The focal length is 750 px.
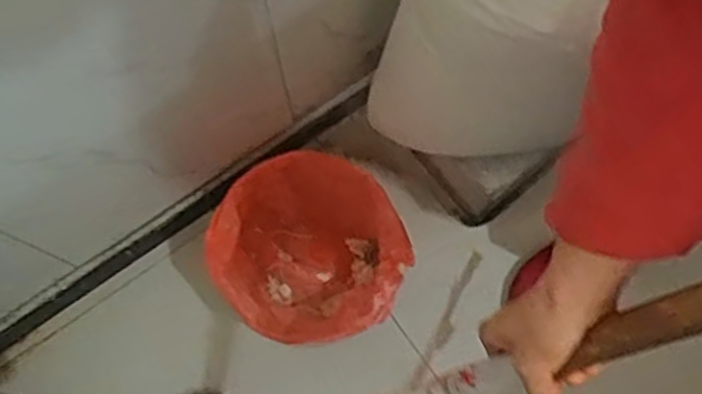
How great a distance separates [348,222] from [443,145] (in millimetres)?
262

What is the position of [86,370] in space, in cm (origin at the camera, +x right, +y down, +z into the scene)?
(-44.9, 29.4, 127.2)

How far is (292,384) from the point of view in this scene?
1.277 metres

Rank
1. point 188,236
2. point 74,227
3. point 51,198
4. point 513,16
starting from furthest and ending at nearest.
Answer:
1. point 188,236
2. point 74,227
3. point 51,198
4. point 513,16

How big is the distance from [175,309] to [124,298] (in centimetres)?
9.8

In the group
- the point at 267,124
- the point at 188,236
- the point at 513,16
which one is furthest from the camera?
the point at 188,236

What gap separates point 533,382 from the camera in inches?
20.93

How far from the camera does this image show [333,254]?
120.3 centimetres

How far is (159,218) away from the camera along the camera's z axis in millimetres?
1174

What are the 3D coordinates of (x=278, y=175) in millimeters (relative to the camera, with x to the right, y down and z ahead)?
(-110, -33, 1138)

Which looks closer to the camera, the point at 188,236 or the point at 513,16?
the point at 513,16

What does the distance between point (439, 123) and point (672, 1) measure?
1.966ft

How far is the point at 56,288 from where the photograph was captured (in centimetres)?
114.8

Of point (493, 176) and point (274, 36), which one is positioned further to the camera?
point (493, 176)

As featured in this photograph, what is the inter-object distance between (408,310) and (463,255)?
0.131 meters

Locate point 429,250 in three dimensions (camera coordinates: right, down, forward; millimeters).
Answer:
(130, 89, 1245)

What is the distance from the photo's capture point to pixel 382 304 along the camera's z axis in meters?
1.043

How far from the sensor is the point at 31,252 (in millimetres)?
1001

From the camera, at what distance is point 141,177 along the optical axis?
40.03 inches

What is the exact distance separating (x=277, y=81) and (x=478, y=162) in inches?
12.42

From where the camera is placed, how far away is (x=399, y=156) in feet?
4.163

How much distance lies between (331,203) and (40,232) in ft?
1.410

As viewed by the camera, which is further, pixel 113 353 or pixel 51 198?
pixel 113 353
